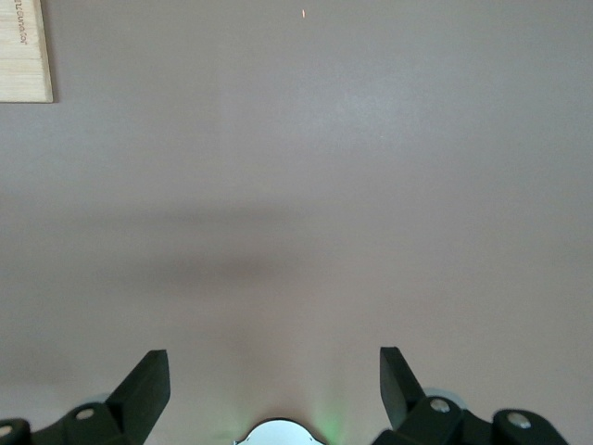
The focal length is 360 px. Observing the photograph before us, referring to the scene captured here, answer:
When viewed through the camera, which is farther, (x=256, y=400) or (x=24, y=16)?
(x=256, y=400)

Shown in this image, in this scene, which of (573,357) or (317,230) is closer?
(317,230)

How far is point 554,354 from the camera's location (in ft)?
2.238

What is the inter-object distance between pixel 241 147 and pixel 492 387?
663 millimetres

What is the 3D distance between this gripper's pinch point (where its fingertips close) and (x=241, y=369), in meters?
0.582

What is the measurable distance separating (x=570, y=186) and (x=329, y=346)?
0.513 meters

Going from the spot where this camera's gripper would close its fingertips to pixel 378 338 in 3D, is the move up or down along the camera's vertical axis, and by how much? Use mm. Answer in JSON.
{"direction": "down", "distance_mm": 158}

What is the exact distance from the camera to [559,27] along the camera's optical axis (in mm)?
565

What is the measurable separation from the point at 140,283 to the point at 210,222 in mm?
177

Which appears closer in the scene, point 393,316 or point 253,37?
point 253,37

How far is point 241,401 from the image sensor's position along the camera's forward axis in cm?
70.7

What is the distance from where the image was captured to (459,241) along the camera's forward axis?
0.638 meters

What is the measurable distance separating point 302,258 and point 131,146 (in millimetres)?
351

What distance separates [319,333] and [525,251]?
15.90 inches

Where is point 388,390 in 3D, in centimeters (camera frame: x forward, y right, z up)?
(13.9, 3.5, -6.5)

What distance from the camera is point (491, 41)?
57.0cm

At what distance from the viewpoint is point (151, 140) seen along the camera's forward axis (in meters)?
0.603

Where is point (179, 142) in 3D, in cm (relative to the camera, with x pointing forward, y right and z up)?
(60.3, -20.2, 13.8)

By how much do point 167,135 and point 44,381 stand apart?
0.545m

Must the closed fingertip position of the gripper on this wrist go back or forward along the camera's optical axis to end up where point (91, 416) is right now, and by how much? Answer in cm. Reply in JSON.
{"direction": "back", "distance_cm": 6.1}

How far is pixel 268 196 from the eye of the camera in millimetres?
622

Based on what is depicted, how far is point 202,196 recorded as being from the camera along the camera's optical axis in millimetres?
622

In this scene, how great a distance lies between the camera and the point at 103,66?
1.898 ft

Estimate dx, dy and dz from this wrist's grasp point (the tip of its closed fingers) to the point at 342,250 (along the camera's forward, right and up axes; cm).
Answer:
(47.8, 8.8, 1.2)

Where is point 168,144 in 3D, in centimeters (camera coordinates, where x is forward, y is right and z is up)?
(60.4, -22.1, 13.5)
